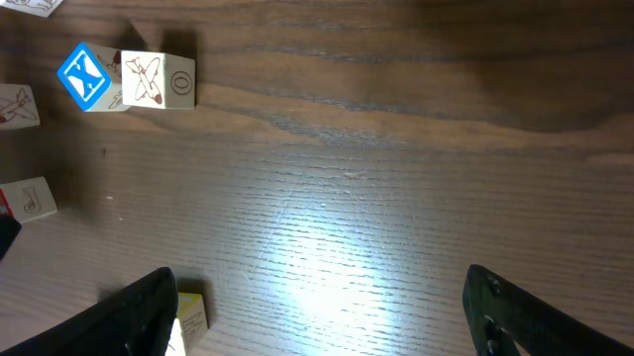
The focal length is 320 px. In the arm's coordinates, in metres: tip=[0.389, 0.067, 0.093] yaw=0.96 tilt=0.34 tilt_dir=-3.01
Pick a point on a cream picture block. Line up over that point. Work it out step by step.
Cream picture block: at (159, 73)
Spot straight below the gripper: (355, 205)
Offset right in the picture ≈ -0.105 m
Offset up in the picture ≈ 0.074 m
Picture right, in the arm's axes = (cos(yaw), sin(yaw)) = (cos(0.96), sin(0.96)) = (0.574, 0.819)
Picture up, in the arm's axes = (-sin(yaw), cos(yaw)) = (-0.819, 0.574)
Move = offset right × picture right + offset up × picture up = -0.105 × (0.574, 0.819) + 0.074 × (-0.819, 0.574) = (-0.121, -0.044) m
New position = tip + move = (0.389, 0.067) + (-0.121, -0.044) = (0.268, 0.023) m
Length of the move = √((-0.121)² + (-0.044)²) = 0.129 m
Lined up already (within 0.02 m)? 0.129 ≥ 0.02, so no
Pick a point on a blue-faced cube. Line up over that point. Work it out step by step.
Blue-faced cube: at (89, 73)
Spot straight below the gripper: (355, 205)
Offset right in the picture ≈ -0.154 m
Offset up in the picture ≈ 0.077 m
Picture right, in the arm's axes = (cos(yaw), sin(yaw)) = (cos(0.96), sin(0.96)) = (0.574, 0.819)
Picture up, in the arm's axes = (-sin(yaw), cos(yaw)) = (-0.819, 0.574)
Move = offset right × picture right + offset up × picture up = -0.154 × (0.574, 0.819) + 0.077 × (-0.819, 0.574) = (-0.151, -0.082) m
New position = tip + move = (0.389, 0.067) + (-0.151, -0.082) = (0.238, -0.015) m
Length of the move = √((-0.151)² + (-0.082)²) = 0.172 m
Lined up already (within 0.02 m)? 0.172 ≥ 0.02, so no
